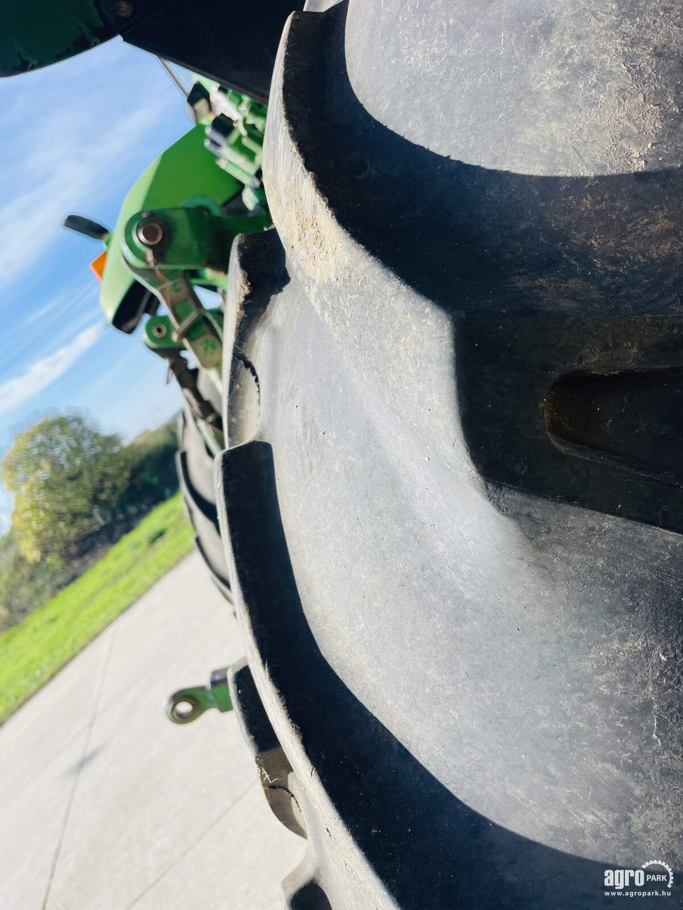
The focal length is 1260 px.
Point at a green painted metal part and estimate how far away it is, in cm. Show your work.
Position in the image: (164, 192)
Edge pixels: (100, 301), (204, 130)
Span in pixels = sqrt((204 - 100)^2 + (301 - 130)^2) = 200 px
True span ≈ 61.3 cm
Distance from the camera = focal length * true span / span in pixels = 1260 * 61.3 / 200 = 386.2 cm
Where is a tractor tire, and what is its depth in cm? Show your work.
Position in the image: (201, 496)
Edge pixels: (183, 407), (227, 598)
Span in pixels = sqrt((227 - 183)^2 + (598 - 407)^2) = 196 px
True span ≈ 67.3 cm
Distance from the camera = focal length * true span / span in pixels = 1260 * 67.3 / 196 = 432.6 cm
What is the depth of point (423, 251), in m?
2.323
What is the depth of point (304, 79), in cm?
259.5
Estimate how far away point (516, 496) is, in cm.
223.7
